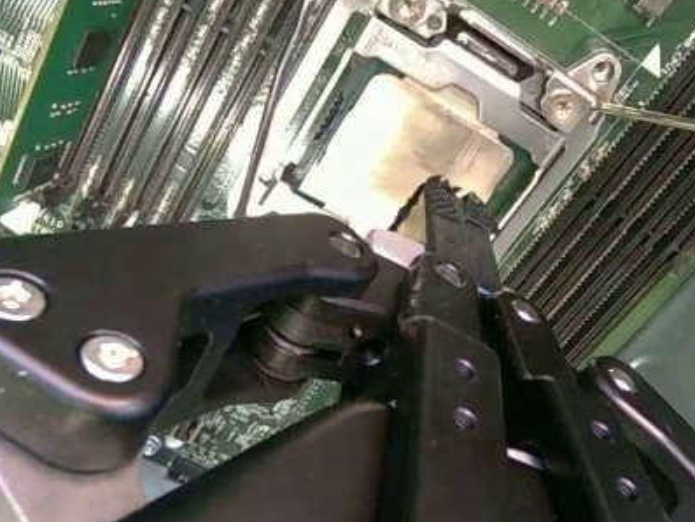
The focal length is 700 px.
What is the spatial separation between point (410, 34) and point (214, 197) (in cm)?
6.9

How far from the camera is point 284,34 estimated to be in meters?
0.171

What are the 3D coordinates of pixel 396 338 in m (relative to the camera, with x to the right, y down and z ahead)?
(0.007, 0.012, 0.104)

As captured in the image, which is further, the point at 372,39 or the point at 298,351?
the point at 372,39

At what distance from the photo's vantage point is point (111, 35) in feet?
0.540

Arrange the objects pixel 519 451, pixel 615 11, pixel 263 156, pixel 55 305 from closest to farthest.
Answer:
pixel 55 305, pixel 519 451, pixel 615 11, pixel 263 156

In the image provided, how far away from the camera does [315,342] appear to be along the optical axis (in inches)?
4.35

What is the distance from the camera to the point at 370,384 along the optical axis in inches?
4.12

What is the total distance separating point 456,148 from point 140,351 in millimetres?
121

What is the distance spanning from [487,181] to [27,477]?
0.456 ft

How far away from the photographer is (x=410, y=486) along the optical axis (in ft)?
0.224

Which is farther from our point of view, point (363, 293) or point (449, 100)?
point (449, 100)

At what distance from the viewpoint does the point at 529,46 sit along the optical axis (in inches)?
6.66

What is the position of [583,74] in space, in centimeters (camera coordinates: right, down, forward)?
(5.9, -4.7, 17.1)

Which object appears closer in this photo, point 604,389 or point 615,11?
point 604,389

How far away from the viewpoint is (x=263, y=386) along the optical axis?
107 mm

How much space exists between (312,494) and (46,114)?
0.123 metres

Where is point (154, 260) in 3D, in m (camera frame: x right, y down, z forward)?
(-0.024, 0.000, 0.089)

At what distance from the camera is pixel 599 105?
0.569 ft

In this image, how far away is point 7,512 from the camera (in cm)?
6.5

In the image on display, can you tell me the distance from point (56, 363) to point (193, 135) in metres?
0.126

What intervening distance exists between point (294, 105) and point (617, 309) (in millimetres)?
112

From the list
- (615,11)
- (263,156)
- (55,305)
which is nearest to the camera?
(55,305)
